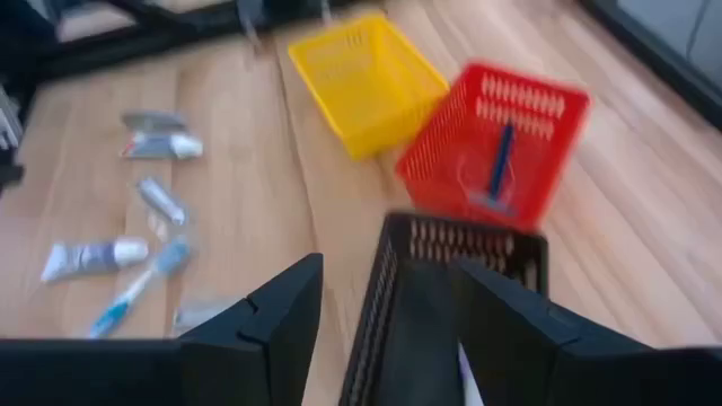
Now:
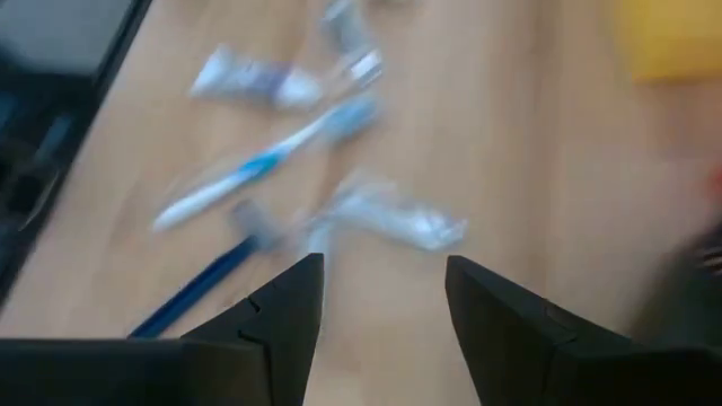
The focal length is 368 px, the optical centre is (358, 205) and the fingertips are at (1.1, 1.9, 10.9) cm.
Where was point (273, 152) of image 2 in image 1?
[120, 301]
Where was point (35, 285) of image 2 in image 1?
out of view
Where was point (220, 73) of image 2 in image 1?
[64, 257]
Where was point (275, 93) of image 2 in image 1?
[111, 256]
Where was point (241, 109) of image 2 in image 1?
[89, 278]
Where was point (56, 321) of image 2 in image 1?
out of view
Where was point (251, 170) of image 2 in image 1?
[105, 321]
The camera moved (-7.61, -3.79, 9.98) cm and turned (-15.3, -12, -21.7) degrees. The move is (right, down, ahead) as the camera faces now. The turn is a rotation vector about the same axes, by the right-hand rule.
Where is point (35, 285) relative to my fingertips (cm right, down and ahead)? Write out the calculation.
Match in image 1: out of view, so can't triangulate
Depth by eye ~ 24.4 cm
Right of the camera ~ -21.7 cm
Down from the camera ~ 5.4 cm
Offset = (right, down, depth) - fingertips = (-21.7, 5.4, 24.4) - (1.1, 1.9, 10.9) = (-22.8, 3.5, 13.5) cm
Between the fingers? no
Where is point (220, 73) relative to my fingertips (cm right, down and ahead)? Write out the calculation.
Match in image 1: (64, 257)
Lens distortion: small, but the shift is too small to rely on once the turn is undone
Depth by eye ~ 27.0 cm
Right of the camera = (x - centre x) * depth / focal length = (220 - 358) * 27.0 / 368 = -10.1 cm
Down from the camera = (y - centre y) * depth / focal length = (73 - 205) * 27.0 / 368 = -9.7 cm
Offset = (right, down, depth) - fingertips = (-10.1, -9.7, 27.0) - (1.1, 1.9, 10.9) = (-11.2, -11.6, 16.1) cm
Between the fingers? no
